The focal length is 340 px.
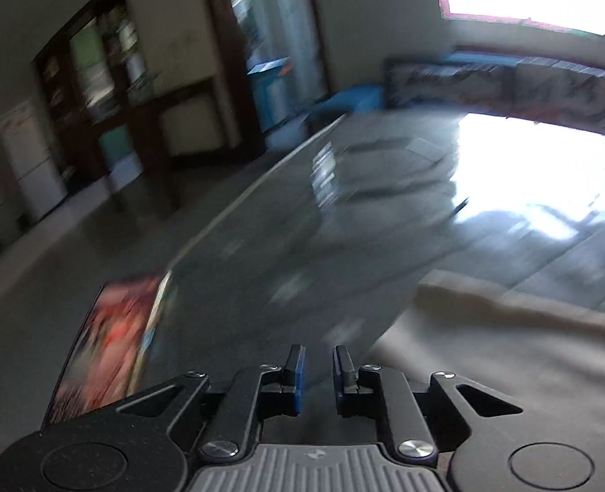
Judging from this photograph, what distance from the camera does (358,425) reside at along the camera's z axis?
0.147 metres

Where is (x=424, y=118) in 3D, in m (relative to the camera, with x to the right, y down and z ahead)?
(0.223, -0.242, 0.567)

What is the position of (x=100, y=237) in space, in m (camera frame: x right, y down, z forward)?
(-1.599, -0.098, 2.312)

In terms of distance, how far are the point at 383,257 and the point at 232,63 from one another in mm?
2529

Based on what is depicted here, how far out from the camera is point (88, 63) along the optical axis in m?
3.071

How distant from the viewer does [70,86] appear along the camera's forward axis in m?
3.072

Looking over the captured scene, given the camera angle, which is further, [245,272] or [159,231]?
[159,231]

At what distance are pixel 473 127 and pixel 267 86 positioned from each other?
2.987 m

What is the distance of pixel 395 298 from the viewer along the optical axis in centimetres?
21.4

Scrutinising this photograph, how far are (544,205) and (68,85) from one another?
15.314 ft

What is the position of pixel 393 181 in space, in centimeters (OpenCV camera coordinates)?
(10.0, -7.2, 35.8)

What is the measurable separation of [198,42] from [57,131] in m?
2.867

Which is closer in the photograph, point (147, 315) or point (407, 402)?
point (407, 402)

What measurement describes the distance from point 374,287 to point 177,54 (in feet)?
9.254

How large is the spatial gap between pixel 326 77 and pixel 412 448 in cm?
224.4

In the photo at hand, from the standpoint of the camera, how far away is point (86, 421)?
0.198 feet

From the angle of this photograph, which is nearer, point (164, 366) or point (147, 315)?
point (164, 366)

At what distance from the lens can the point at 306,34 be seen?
3468 millimetres

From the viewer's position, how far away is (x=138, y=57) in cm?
243.1

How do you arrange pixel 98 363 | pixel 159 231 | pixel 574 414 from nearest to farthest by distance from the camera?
1. pixel 574 414
2. pixel 98 363
3. pixel 159 231

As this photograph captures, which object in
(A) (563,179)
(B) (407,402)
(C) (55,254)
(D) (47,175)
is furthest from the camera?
(D) (47,175)

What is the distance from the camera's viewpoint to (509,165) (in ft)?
1.164

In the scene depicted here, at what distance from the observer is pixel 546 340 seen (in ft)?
0.495
